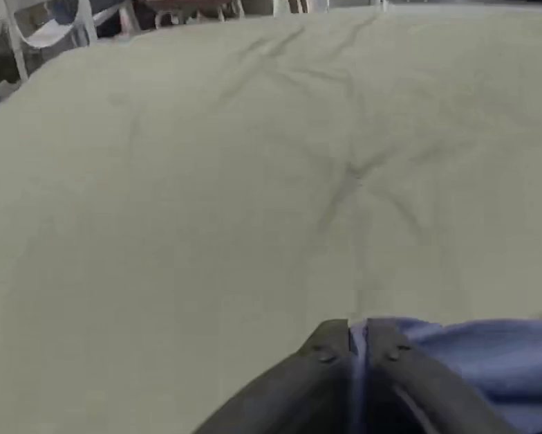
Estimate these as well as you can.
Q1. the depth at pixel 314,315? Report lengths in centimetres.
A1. Along the camera's viewing axis, pixel 314,315 is 28.0 cm out.

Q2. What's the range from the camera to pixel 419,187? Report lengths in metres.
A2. Pixel 419,187 has a depth from the camera of 0.351 m.

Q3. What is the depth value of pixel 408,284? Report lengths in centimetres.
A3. The range from the camera to pixel 408,284 is 28.1 cm.

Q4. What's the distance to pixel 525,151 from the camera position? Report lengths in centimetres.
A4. The camera sees pixel 525,151 at a depth of 35.6 cm.

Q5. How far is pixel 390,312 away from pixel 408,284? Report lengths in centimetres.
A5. The segment joining pixel 390,312 and pixel 408,284 has a length of 2.8 cm.

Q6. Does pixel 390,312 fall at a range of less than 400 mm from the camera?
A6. yes

